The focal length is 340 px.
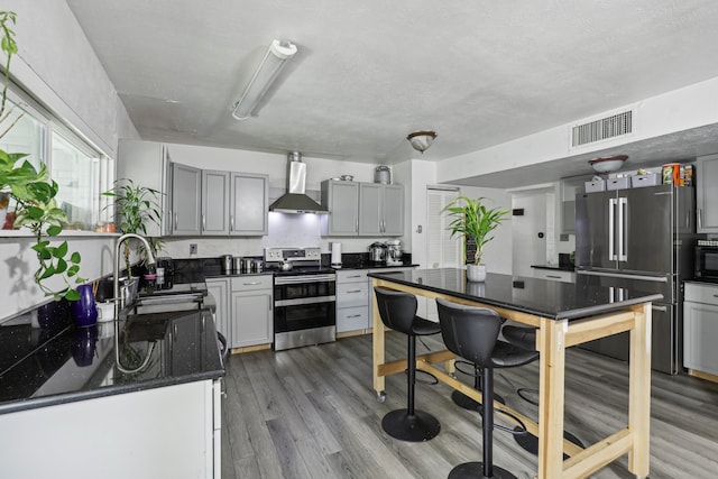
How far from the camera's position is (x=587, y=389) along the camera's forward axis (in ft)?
9.55

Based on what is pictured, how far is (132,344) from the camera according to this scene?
1.39 metres

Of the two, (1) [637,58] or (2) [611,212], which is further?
(2) [611,212]

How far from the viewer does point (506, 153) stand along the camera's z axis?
158 inches

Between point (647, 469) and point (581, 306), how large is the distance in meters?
1.12

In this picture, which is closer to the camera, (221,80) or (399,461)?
(399,461)

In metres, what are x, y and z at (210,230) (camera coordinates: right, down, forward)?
(-1.76, -0.11, 3.99)

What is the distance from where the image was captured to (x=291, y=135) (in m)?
3.80

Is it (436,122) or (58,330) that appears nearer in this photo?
(58,330)

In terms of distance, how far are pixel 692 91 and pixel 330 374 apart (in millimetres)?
3727

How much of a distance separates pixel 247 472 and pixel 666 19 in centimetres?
335

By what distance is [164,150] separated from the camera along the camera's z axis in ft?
9.46

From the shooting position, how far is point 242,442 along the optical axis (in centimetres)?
220

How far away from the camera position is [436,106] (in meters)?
2.96

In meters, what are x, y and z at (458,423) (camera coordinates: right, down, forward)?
(0.71, 1.32, 2.42)

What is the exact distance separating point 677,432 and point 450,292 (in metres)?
1.87

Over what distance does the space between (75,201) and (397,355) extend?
123 inches

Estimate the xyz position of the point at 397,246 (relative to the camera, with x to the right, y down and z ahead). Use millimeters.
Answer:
(575, 100, 5020)

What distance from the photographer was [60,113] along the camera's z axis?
5.05 ft

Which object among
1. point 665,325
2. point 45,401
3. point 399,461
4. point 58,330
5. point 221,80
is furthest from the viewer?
point 665,325

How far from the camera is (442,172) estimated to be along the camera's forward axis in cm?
503

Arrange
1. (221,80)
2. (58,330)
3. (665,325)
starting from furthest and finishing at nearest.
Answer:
1. (665,325)
2. (221,80)
3. (58,330)

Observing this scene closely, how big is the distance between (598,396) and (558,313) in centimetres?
194
